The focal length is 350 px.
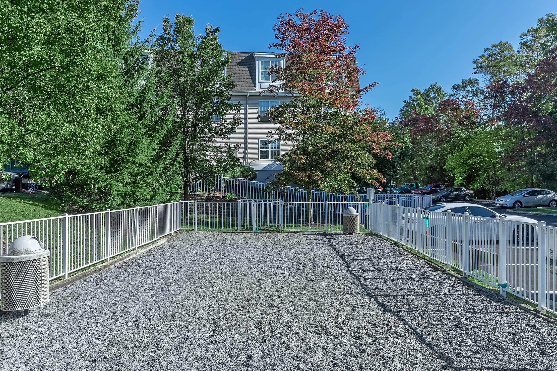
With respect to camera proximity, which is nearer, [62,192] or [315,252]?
[315,252]

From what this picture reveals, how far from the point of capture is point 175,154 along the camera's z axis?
677 inches

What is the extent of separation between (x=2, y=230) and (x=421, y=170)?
1898 inches

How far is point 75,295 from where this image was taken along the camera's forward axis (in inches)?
247

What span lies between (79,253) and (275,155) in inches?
500

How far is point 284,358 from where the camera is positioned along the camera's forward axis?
3.97m

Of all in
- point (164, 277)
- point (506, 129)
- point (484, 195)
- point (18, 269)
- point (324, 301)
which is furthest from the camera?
point (484, 195)

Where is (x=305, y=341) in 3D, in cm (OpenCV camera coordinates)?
(34, 199, 446)

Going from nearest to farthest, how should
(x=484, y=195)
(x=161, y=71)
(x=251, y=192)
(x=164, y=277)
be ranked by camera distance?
(x=164, y=277) → (x=161, y=71) → (x=251, y=192) → (x=484, y=195)

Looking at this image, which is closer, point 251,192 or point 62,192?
point 62,192

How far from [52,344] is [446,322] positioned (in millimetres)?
5317

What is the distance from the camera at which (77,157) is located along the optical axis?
10.9 meters

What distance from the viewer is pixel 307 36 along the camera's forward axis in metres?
17.4

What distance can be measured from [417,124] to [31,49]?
140 feet

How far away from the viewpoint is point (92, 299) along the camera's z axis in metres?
6.10

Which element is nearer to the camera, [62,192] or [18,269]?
[18,269]

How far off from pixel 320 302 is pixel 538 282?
3473 mm

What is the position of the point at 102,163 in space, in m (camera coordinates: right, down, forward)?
(-6.87, -0.86, 13.51)

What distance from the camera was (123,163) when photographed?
1417cm

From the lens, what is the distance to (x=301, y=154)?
16149mm

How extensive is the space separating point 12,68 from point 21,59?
44 centimetres

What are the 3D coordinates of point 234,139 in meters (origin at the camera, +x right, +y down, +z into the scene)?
(-3.94, -4.09, 31.25)

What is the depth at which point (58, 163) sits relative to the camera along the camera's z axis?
32.4ft
